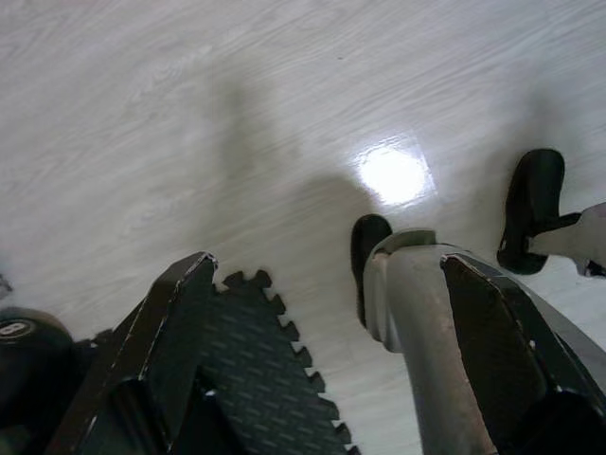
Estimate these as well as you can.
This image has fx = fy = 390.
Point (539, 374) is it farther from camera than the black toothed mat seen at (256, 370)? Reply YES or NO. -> NO
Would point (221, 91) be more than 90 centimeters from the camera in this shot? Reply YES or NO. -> NO
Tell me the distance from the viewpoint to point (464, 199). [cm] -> 61.0 centimeters
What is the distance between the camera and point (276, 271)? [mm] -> 636 millimeters
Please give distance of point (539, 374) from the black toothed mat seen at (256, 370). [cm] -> 62.5 centimeters
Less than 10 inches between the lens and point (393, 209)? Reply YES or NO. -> NO
